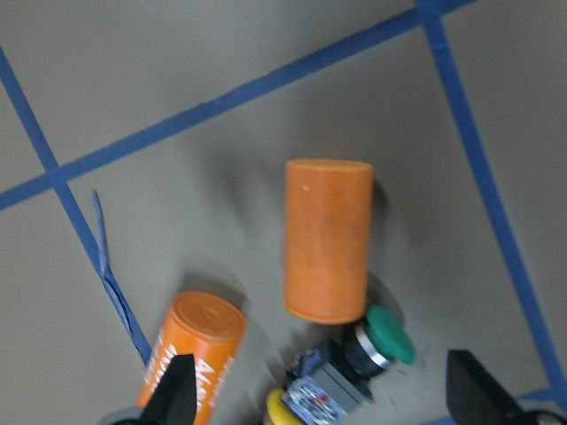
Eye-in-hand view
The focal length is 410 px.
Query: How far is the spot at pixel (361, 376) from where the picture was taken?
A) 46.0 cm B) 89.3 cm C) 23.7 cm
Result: C
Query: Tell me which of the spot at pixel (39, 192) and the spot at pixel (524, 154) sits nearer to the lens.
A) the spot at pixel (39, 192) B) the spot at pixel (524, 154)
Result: B
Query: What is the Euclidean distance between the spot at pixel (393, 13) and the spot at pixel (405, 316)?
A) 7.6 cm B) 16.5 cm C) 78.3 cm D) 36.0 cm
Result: B
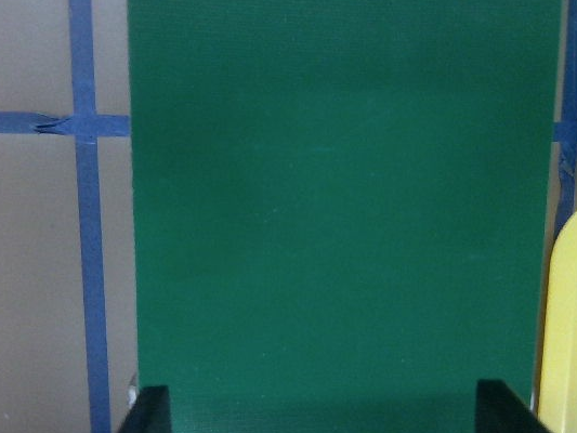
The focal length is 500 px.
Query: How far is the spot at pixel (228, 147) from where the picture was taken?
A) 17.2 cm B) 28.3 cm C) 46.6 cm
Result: A
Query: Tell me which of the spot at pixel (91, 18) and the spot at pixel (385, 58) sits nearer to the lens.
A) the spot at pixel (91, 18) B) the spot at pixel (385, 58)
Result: B
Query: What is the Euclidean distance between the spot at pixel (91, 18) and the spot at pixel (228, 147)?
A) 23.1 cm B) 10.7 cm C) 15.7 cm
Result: B
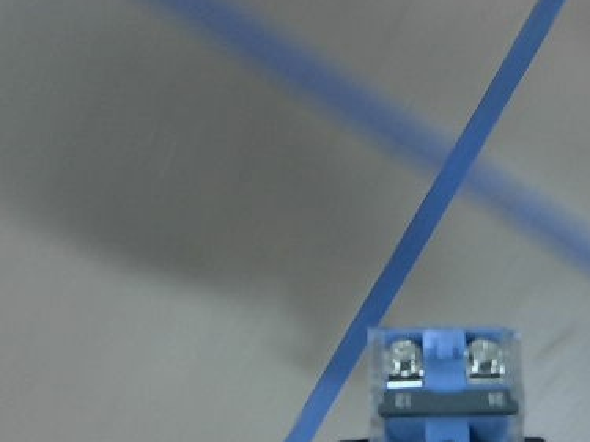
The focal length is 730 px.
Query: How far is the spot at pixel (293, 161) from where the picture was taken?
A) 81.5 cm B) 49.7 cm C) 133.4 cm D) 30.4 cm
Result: D
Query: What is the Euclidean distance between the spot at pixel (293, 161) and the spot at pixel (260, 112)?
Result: 2.4 cm
